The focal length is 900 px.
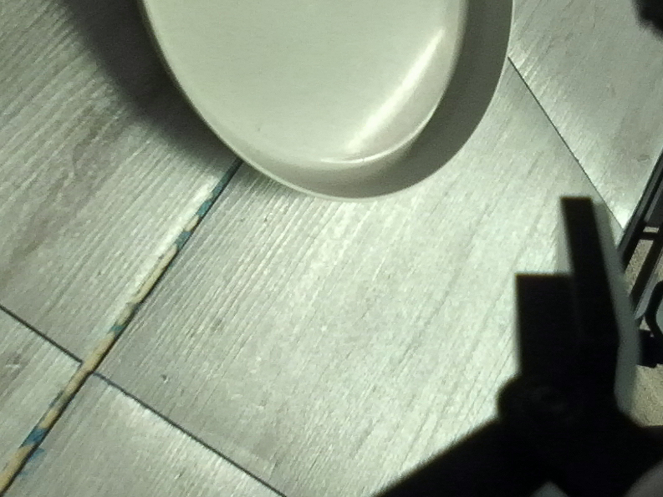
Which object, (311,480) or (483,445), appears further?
(311,480)

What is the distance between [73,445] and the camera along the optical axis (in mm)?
423

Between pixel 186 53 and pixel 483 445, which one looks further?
pixel 186 53

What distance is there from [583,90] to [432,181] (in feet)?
0.563

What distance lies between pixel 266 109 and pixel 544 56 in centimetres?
23.7

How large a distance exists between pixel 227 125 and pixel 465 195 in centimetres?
17.9

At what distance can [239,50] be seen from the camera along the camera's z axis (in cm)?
45.8

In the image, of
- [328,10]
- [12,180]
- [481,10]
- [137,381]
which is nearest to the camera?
[12,180]

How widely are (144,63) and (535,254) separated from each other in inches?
12.10

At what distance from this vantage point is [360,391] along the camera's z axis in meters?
0.527

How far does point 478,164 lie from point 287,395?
197 millimetres

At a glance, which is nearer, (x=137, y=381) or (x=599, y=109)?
(x=137, y=381)

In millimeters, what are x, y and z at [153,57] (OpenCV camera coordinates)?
(-80, -88, 435)

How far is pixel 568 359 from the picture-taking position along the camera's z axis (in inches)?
4.32

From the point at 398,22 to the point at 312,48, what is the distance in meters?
0.066

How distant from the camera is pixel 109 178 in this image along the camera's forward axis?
0.425 meters

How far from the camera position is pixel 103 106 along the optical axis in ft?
1.383

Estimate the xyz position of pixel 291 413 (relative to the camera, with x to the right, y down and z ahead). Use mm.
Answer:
(-20, 88, 496)

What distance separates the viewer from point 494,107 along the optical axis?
0.585 m

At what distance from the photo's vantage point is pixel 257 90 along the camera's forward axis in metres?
0.466

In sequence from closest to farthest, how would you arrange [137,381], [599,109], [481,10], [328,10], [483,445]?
[483,445], [137,381], [328,10], [481,10], [599,109]

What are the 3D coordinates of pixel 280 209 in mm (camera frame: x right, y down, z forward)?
(-25, -21, 485)

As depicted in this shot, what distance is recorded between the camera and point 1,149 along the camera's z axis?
39.7cm
